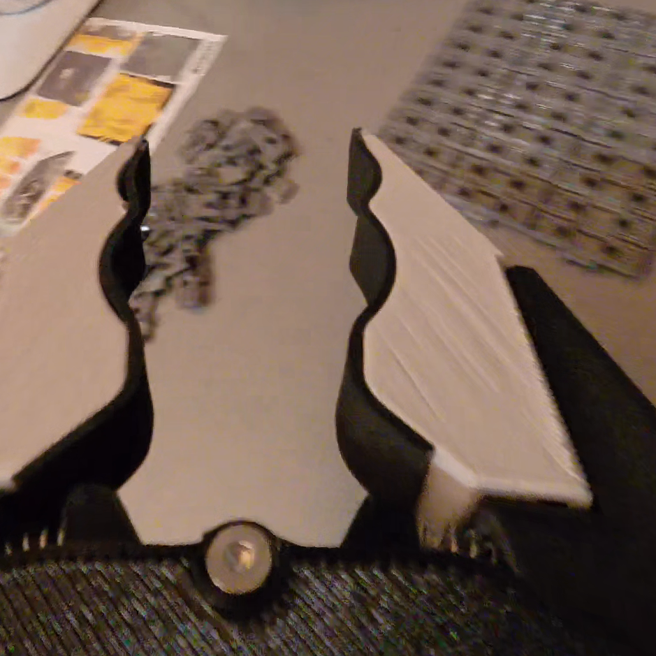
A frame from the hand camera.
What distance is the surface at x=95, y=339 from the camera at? Seen from the camera, the surface at x=95, y=339 lies at a depth of 3.0 inches.
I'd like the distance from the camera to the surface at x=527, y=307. The surface at x=527, y=307 has a depth from the camera of 3.6 inches.
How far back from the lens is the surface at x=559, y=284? From the viewpoint of this photo, the surface at x=559, y=284 is 8.9 inches away.
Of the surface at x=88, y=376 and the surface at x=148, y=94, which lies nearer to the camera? Comparing the surface at x=88, y=376 and the surface at x=148, y=94, the smaller distance from the camera belongs to the surface at x=88, y=376.
